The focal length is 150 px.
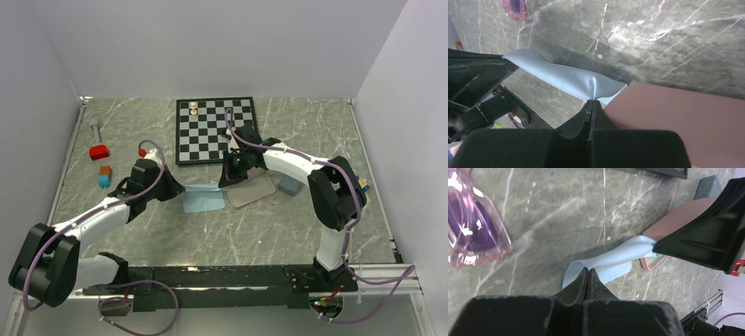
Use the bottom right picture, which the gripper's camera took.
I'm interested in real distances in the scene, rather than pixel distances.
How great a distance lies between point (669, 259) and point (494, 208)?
349 mm

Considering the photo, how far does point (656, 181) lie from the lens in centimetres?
29.2

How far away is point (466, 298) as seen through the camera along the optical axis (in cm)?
14.8

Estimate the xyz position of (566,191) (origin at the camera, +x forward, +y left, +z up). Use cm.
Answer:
(19.2, 3.7, 7.8)

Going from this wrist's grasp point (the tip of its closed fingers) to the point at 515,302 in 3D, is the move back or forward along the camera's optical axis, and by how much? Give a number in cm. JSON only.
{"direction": "back", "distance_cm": 11.6}

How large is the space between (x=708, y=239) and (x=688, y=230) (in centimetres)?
2.6

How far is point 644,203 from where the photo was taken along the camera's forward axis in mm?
281

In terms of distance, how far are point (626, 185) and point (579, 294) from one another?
222 millimetres

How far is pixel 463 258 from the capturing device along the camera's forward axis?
0.135 meters

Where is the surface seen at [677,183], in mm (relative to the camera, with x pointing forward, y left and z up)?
(337, -183, 155)

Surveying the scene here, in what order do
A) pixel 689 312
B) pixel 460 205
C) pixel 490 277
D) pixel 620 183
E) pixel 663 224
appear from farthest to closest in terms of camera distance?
pixel 689 312
pixel 663 224
pixel 620 183
pixel 490 277
pixel 460 205

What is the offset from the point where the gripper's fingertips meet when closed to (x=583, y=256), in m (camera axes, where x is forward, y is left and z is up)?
(0.070, 0.012, 0.013)

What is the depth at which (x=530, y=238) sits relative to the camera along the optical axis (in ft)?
0.572

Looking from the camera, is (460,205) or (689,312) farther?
(689,312)

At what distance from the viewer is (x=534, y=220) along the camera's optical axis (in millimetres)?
174

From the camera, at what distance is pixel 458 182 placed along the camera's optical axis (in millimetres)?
132

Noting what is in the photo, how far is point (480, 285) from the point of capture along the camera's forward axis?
0.502 ft

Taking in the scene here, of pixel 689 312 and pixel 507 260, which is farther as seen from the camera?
pixel 689 312

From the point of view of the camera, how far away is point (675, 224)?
0.245 meters

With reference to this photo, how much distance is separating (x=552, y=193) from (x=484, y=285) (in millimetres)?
126

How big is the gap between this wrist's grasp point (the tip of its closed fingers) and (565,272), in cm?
6.7

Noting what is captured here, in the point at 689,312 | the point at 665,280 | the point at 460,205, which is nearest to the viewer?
the point at 460,205

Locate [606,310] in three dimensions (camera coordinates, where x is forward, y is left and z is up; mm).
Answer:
(32, -2, -12)

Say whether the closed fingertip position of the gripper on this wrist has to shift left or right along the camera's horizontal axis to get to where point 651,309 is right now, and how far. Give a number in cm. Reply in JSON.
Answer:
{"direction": "right", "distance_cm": 1.8}

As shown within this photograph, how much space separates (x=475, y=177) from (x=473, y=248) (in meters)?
0.067

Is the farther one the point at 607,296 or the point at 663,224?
the point at 663,224

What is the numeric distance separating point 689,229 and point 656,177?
15.9 cm
